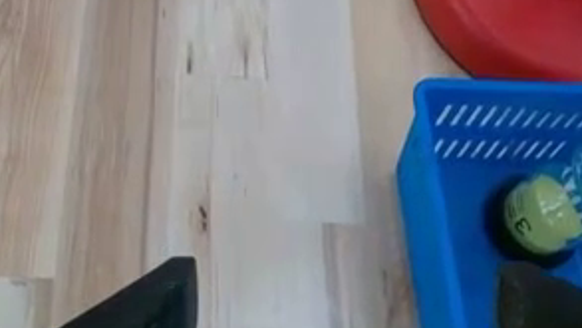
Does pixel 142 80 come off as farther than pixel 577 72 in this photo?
No

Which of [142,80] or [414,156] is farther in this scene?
[142,80]

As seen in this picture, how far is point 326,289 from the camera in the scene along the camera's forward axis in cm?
27.7

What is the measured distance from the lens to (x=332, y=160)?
0.302m

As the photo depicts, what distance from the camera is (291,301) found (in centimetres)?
27.1

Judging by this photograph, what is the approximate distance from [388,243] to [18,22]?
0.195m

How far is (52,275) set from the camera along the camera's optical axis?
254 millimetres

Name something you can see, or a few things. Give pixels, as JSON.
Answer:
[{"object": "small green ring", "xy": [541, 217]}]

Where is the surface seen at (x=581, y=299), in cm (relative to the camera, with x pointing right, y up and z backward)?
(4.0, -1.9, -8.9)

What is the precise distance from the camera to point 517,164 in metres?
0.314

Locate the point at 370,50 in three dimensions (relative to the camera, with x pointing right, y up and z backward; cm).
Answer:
(4.0, 5.7, -33.1)

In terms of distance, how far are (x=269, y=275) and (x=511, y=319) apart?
0.593 feet

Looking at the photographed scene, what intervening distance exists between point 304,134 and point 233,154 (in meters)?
0.036

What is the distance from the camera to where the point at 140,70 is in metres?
0.298

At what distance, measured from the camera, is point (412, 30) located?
34.2 centimetres

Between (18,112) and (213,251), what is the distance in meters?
0.103

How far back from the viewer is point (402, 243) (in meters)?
0.293

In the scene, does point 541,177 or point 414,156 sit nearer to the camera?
point 414,156
